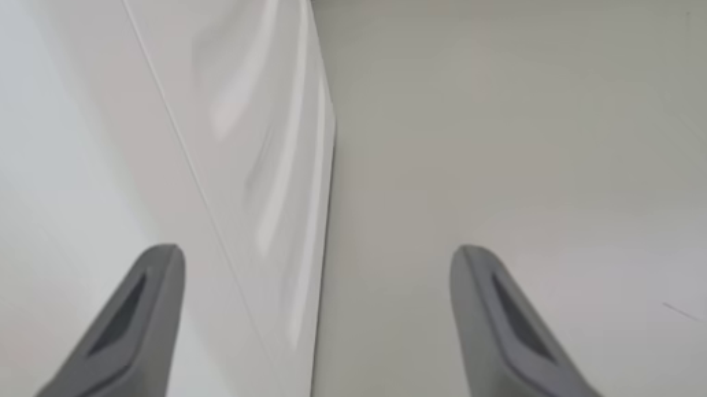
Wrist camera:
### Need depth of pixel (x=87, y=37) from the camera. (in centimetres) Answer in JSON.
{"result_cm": 22.4}

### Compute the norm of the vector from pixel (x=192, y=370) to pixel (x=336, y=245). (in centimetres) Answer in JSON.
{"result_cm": 33.7}

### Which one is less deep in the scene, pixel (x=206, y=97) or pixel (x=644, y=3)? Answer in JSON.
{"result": "pixel (x=206, y=97)"}

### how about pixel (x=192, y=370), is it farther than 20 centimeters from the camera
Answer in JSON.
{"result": true}

